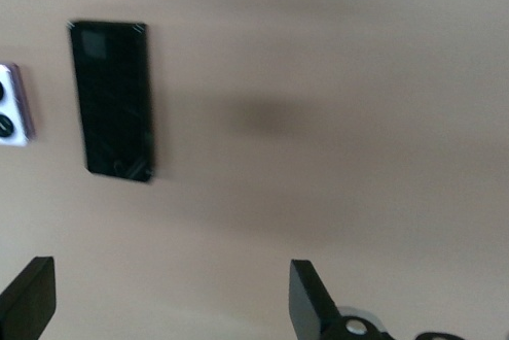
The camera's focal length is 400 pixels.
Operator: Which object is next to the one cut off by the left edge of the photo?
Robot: the black phone-like slab
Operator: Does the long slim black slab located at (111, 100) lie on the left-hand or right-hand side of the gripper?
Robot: left
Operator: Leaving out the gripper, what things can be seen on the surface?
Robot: two phone-like slabs, one black and one pale
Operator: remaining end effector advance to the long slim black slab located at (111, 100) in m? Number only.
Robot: 0.207
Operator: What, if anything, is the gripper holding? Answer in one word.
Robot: nothing
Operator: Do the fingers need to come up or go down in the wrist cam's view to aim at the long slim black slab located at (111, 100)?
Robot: up
